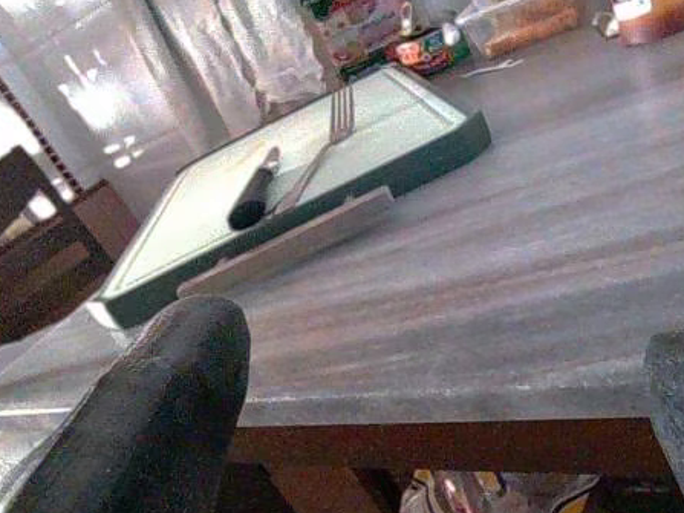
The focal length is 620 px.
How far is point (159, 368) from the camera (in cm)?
7.5
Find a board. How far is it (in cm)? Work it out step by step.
Pixel: (374, 146)
Edge pixels: (114, 270), (449, 102)
Size in the image = √((449 - 114)² + (270 - 102)²) = 375 px
Actual size ≈ 26.8 cm
Distance = focal length × actual size / size in the image = 620 × 26.8 / 375 = 44.3 cm
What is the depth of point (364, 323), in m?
0.27
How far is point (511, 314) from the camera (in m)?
0.23
